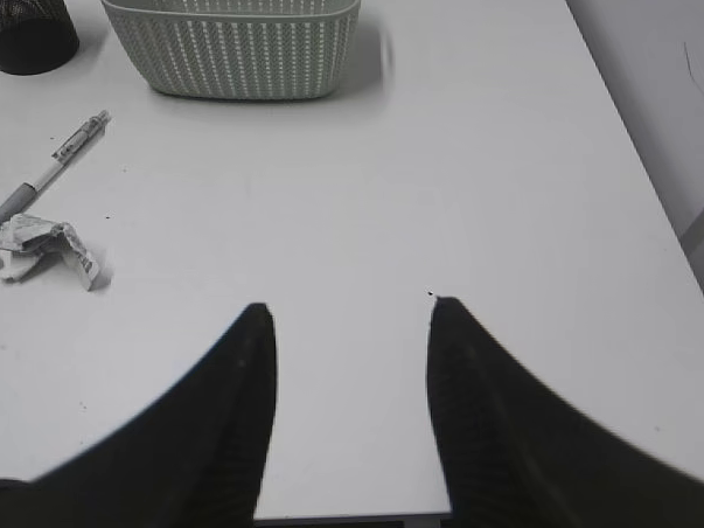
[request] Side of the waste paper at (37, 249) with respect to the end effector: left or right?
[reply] left
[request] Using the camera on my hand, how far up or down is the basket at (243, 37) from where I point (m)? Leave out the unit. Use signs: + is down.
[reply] -0.023
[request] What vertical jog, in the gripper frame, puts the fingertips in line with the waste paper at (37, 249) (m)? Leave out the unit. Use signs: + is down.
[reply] 0.096
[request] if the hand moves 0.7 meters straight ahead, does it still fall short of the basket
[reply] no
